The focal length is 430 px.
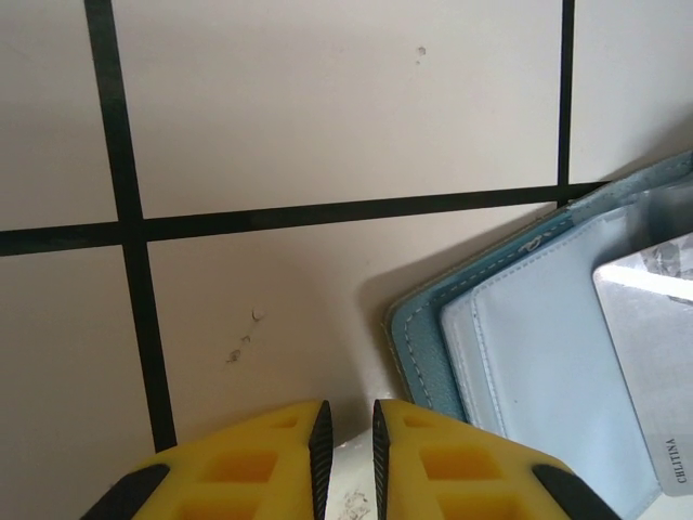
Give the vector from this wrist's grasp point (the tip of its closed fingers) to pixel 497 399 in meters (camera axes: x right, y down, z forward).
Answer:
(0.035, -0.001, 0.008)

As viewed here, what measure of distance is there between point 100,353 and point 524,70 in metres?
0.11

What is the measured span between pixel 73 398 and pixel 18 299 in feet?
0.06

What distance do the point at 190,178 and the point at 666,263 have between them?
114mm

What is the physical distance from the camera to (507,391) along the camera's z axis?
10.3 centimetres

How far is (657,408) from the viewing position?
0.12 metres

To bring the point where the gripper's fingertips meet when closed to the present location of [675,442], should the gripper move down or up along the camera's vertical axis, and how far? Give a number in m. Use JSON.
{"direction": "down", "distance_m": 0.019}

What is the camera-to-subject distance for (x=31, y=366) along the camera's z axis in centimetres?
7.1

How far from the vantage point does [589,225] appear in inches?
4.28

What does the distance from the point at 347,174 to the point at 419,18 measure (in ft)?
0.12

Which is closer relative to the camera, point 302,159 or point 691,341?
point 302,159

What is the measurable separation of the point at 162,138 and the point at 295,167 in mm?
24

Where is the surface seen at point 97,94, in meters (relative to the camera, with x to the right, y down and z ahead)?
(-0.040, -0.027, 0.069)

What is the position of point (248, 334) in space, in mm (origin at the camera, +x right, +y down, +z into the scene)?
(-19, 14, 84)

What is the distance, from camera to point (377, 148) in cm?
8.8

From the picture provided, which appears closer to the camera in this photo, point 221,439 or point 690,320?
point 221,439

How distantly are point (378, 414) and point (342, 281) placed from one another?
27 mm

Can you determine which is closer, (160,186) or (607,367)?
(160,186)

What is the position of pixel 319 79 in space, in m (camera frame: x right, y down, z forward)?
(-0.005, -0.035, 0.081)

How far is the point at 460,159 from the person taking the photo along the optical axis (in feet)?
0.31

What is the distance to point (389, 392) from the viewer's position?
98 mm

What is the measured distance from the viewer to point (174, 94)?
0.238 feet

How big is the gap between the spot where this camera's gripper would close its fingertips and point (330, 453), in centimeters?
0.9

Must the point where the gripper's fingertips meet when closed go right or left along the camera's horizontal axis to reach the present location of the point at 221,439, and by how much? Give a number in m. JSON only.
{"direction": "left", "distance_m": 0.022}

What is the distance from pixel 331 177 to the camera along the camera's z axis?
85 mm
